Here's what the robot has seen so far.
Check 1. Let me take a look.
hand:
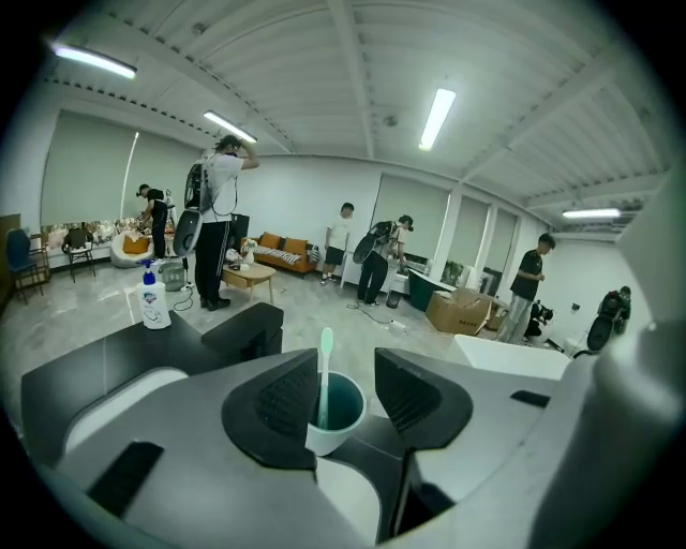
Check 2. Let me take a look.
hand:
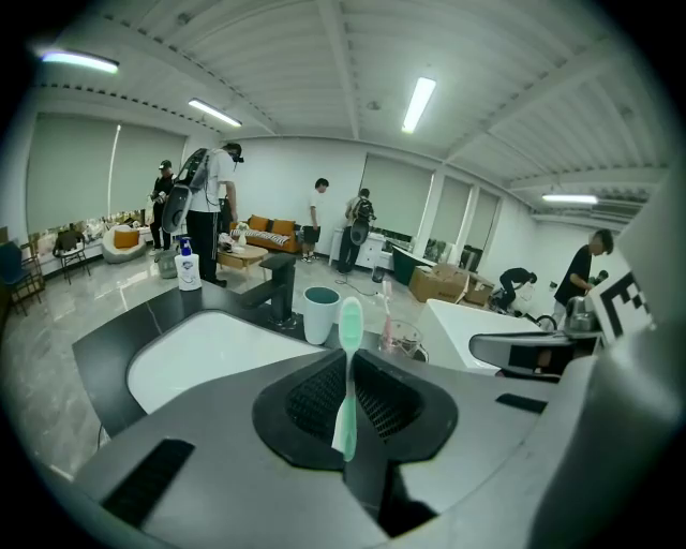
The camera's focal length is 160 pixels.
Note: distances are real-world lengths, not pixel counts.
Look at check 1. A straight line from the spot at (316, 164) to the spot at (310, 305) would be 3.13 metres long.
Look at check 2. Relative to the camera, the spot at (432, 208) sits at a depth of 3.20 metres.
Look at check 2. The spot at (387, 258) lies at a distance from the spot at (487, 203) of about 2.93 metres.
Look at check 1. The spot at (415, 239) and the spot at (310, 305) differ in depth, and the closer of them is the spot at (310, 305).
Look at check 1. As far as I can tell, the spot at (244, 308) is 1.68 metres from the camera.
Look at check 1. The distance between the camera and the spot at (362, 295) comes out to 2.68 metres.
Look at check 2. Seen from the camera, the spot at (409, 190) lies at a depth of 3.28 metres.
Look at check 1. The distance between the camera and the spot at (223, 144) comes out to 1.01 metres.
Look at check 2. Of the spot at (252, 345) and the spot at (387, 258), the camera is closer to the spot at (252, 345).
